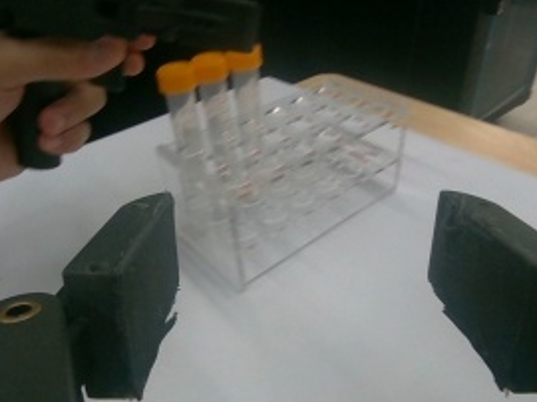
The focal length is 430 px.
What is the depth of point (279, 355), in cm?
23.5
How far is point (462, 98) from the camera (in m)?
1.43
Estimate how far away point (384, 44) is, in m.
1.33
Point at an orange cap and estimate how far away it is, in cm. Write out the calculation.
Pixel: (176, 74)
Endpoints: (158, 80), (194, 75)
Size in pixels = sqrt((194 - 158)^2 + (80 - 75)^2) = 36 px
Real size: about 2.0 cm
Depth = focal length * real size / size in pixels = 430 * 2.0 / 36 = 23.9 cm
